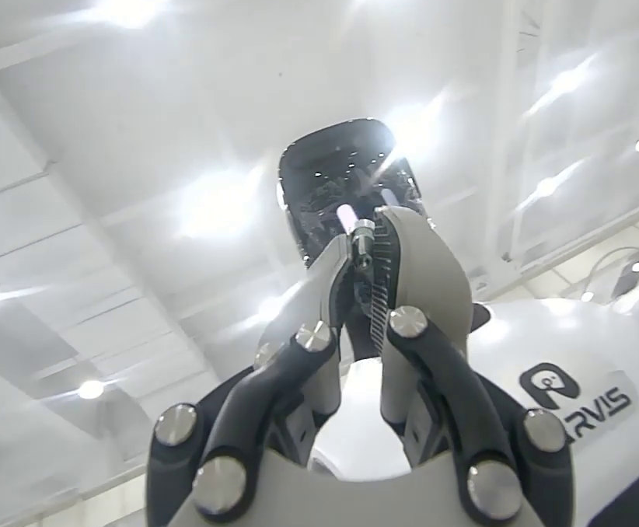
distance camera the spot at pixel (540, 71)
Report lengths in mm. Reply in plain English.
From the lens, the spot at pixel (540, 71) is about 3571 mm away.

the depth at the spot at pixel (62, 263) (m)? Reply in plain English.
Along the camera's viewing axis, the spot at pixel (62, 263) is 3.982 m out.

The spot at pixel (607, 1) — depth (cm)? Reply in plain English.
Looking through the camera, the spot at pixel (607, 1) is about 320.0 cm away.

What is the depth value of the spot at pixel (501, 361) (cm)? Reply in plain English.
In this image, the depth of the spot at pixel (501, 361) is roughly 26.3 cm.

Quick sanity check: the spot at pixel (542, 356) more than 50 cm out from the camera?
no

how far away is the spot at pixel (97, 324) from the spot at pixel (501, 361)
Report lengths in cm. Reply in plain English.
The real-world distance between the spot at pixel (501, 361) and the spot at pixel (97, 324) is approximately 500.2 cm.

